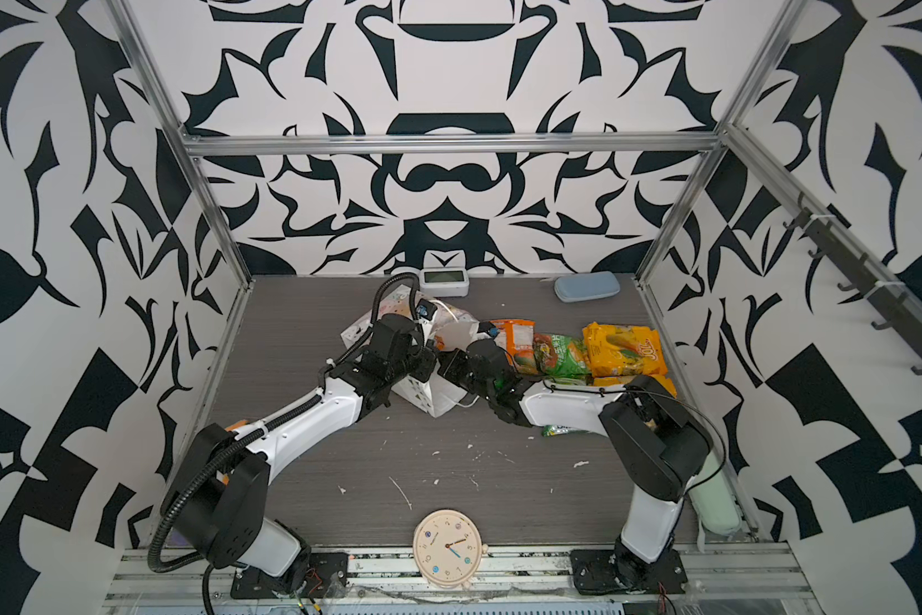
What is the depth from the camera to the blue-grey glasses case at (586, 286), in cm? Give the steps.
Real size ≈ 18.6 cm
Edges: (554, 289), (619, 284)
Size in the image = √((619 − 554)² + (289 − 284)²) = 65 px
Focal length ≈ 420 px
Depth = focal length × real size ÷ size in the image = 420 × 18.6 ÷ 65 = 120.2 cm
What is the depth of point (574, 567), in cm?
75.5
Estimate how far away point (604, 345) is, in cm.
101.9
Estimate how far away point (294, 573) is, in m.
0.648
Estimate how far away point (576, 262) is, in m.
1.254
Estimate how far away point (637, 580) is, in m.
0.661
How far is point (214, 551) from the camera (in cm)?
43.1
